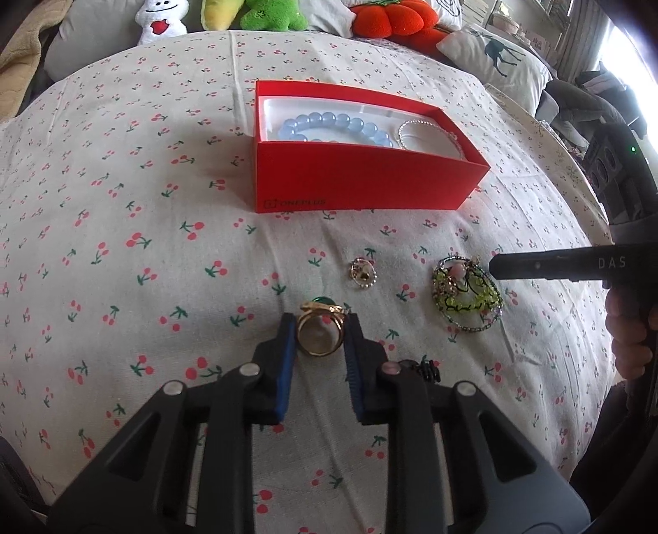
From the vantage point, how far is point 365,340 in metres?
0.10

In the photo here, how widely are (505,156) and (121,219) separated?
49.4cm

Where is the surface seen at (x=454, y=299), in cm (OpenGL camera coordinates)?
(9.2, -2.7, -15.0)

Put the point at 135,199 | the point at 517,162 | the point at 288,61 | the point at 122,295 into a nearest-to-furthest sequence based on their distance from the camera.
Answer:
the point at 122,295 → the point at 135,199 → the point at 288,61 → the point at 517,162

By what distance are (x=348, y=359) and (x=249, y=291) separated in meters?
0.06

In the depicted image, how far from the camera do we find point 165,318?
10.8 cm

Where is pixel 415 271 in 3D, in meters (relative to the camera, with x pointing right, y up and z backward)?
(0.064, -0.008, -0.158)

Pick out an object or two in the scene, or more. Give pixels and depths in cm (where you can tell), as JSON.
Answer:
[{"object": "ring", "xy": [318, 333]}, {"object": "box", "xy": [362, 185], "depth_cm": 15.7}]

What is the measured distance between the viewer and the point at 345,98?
183 millimetres

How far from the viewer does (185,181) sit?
0.505 feet

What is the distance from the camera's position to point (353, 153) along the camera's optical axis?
5.19 inches

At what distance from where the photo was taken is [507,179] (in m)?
0.26

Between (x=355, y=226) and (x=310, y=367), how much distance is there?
0.315 feet

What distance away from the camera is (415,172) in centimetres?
15.3

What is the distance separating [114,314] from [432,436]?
14.8 cm

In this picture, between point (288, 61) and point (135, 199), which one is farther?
point (288, 61)

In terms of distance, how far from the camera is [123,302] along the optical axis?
4.11 inches
